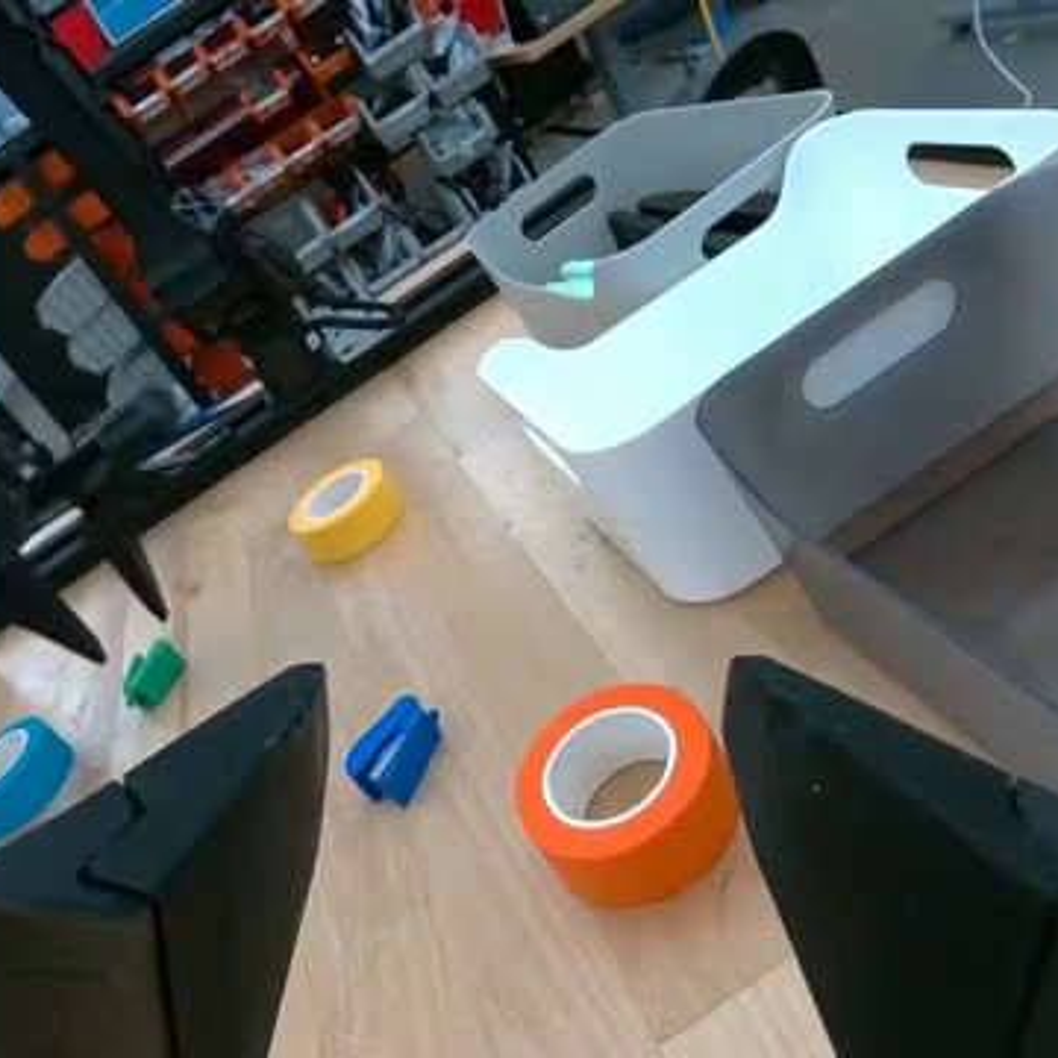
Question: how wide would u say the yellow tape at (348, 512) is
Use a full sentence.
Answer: Edge to edge, the yellow tape at (348, 512) spans 6 cm.

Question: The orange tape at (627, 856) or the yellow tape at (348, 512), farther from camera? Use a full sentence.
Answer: Comparing how far the orange tape at (627, 856) and the yellow tape at (348, 512) are from the camera, the farther is the yellow tape.

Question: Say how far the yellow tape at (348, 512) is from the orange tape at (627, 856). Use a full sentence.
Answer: The distance from the yellow tape at (348, 512) to the orange tape at (627, 856) is 29 cm.

